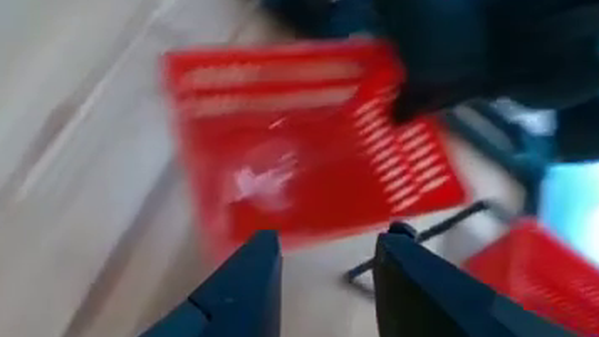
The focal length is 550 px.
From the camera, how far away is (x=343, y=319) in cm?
50.8

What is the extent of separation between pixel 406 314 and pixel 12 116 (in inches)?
16.58

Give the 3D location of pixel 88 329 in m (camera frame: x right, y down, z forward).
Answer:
(-0.156, 0.119, 0.397)

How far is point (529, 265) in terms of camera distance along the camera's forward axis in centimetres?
43.4

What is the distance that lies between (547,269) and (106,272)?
348 millimetres

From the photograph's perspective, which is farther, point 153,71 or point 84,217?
point 153,71

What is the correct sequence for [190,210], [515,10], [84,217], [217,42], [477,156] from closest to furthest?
[515,10] → [84,217] → [190,210] → [217,42] → [477,156]

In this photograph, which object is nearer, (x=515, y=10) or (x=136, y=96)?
(x=515, y=10)

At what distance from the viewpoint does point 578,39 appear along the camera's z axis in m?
0.260

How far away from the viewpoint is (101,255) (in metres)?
0.420

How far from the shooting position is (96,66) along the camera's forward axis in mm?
473

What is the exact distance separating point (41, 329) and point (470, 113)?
21.37 inches

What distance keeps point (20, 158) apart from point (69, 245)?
79 millimetres

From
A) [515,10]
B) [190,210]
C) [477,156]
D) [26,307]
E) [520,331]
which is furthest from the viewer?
[477,156]

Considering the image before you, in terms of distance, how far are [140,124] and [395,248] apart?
41.2 cm

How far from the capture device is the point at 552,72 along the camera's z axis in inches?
10.72

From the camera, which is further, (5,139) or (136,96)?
(136,96)

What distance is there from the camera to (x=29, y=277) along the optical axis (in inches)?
15.30

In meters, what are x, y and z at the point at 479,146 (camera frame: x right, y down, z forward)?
(0.225, -0.028, 0.693)

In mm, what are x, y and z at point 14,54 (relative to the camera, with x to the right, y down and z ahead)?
(-237, -95, 440)

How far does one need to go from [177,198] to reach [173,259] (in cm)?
5.3

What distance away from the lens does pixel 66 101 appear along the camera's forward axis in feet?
1.473

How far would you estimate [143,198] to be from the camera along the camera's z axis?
0.453 meters
